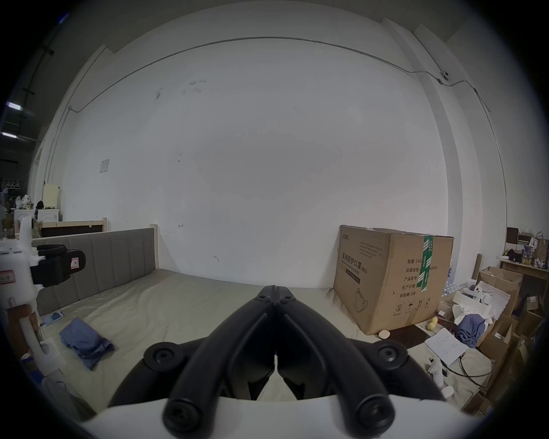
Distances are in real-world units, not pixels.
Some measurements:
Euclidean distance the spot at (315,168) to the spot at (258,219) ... 577 mm
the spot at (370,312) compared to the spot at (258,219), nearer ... the spot at (370,312)
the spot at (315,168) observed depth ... 1170 mm
